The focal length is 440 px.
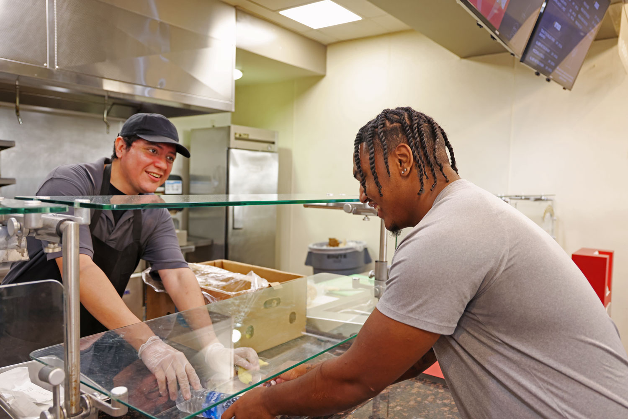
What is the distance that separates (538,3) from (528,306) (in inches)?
71.7

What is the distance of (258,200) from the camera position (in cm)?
101

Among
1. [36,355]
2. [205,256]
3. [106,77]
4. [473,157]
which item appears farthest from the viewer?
[205,256]

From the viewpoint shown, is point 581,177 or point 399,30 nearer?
point 581,177

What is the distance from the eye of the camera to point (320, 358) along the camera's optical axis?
1.33 m

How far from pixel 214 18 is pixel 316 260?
7.16 feet

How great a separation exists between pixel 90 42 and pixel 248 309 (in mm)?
2254

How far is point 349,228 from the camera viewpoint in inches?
176

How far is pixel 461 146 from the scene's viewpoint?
3.81 m

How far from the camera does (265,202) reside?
102 centimetres

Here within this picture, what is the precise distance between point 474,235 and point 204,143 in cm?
400

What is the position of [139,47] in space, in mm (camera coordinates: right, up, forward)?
(-1182, 1092, 3004)

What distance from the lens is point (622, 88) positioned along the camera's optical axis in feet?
10.0

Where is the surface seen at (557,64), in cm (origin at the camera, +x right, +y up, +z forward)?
(136, 81, 249)

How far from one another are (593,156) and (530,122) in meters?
0.51

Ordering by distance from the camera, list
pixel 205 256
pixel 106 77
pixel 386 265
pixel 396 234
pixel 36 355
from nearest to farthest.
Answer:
pixel 36 355
pixel 396 234
pixel 386 265
pixel 106 77
pixel 205 256

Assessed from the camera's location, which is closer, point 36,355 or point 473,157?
point 36,355

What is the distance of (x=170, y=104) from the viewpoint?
328 cm

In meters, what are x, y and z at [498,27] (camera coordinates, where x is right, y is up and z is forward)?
(0.78, 0.77, 1.88)

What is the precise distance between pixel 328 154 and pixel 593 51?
7.89 feet

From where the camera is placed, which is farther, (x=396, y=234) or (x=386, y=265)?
(x=386, y=265)

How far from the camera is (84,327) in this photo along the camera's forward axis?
1518 millimetres

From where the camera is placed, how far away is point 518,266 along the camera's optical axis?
2.56 ft
